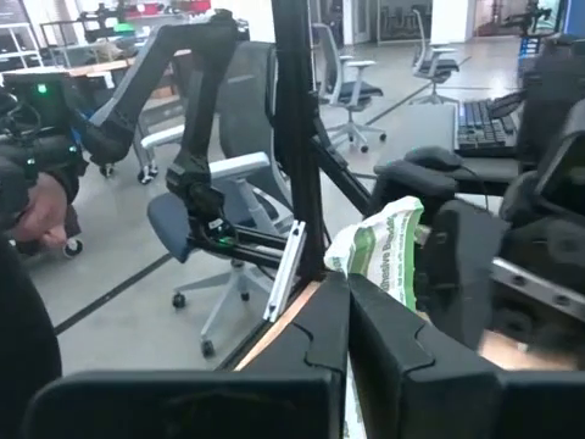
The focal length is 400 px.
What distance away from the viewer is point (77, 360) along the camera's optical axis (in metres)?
1.654

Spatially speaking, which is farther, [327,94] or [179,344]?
[327,94]

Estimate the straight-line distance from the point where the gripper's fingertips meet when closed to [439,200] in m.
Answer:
0.108

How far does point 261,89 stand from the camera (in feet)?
4.619

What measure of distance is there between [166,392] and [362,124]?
143.10 inches

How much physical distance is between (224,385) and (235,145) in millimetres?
1533

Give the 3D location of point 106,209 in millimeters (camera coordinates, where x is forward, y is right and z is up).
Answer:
(3001, -1389, 79)

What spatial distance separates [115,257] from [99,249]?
18.6cm

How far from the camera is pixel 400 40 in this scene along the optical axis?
473.6cm

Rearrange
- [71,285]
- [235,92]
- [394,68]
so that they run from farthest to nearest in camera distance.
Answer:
1. [394,68]
2. [71,285]
3. [235,92]

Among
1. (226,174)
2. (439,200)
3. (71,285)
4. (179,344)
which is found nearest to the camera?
(439,200)

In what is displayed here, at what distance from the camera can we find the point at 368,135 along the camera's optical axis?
11.354 feet

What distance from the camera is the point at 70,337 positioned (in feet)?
5.857

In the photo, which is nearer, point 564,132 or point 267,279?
point 564,132

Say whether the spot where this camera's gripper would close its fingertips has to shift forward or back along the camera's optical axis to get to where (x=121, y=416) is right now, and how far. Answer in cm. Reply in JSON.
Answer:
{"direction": "back", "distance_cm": 7.2}

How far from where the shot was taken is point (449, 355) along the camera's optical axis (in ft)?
0.200

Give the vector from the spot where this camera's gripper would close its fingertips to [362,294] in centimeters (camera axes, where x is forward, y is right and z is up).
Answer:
(-2.0, 0.1, 0.2)

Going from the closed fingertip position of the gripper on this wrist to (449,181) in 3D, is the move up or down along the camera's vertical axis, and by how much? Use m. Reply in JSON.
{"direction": "up", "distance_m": 0.039}

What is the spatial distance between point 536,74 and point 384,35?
199.26 inches

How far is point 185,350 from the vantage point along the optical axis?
1.644m

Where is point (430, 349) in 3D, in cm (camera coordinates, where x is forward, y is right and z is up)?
(6.3, 2.3, -2.1)

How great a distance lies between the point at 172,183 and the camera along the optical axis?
2.305 ft

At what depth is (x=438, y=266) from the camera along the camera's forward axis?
7.29 inches

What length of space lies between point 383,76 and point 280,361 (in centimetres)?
456.6

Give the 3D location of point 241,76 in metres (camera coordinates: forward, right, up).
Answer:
(1.498, -0.190, 0.542)

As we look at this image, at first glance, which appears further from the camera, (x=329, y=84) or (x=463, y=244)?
(x=329, y=84)

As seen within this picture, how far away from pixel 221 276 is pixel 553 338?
1.736 m
